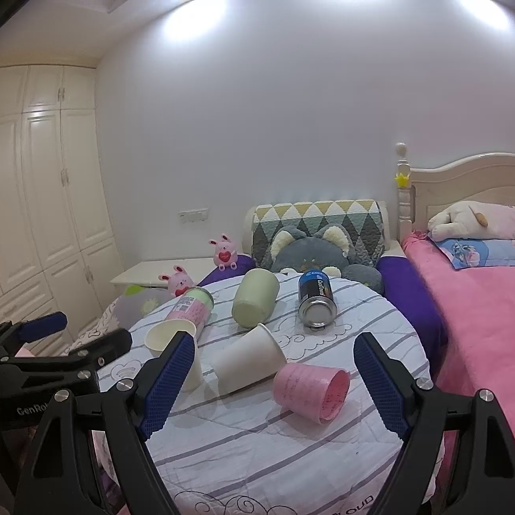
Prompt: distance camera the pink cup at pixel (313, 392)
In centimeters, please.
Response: 21.7 cm

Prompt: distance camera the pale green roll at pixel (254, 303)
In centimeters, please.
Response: 40.7 cm

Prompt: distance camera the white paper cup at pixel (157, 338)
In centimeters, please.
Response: 30.1 cm

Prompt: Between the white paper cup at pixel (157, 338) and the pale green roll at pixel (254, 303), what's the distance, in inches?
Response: 6.7 in

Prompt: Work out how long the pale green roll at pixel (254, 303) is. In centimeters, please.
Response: 11.7 cm

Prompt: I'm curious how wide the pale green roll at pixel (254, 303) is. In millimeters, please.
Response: 73 mm

